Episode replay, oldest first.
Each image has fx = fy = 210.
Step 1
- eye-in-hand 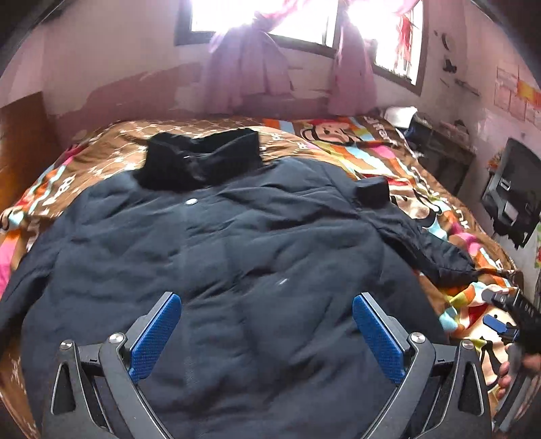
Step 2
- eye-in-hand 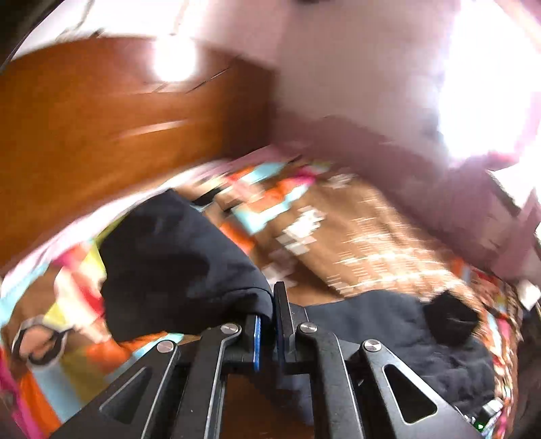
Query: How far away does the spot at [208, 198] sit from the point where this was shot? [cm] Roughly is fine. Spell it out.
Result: Fifty-one centimetres.
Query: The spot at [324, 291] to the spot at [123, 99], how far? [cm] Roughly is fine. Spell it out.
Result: Sixty-eight centimetres.
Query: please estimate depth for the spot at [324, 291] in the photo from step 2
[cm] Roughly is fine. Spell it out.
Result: Forty-one centimetres.
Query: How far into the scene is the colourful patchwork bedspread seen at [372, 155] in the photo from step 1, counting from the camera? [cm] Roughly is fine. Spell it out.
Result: Eighty centimetres.
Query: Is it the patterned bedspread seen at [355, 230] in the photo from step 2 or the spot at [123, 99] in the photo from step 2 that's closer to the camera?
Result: The spot at [123, 99] in the photo from step 2.
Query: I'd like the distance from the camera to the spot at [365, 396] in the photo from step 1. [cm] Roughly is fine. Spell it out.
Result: Eleven centimetres.
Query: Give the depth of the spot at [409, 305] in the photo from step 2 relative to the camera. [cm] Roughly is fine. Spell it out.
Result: Thirty-six centimetres.
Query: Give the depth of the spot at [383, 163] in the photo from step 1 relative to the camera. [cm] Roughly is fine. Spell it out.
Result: Seventy-four centimetres.
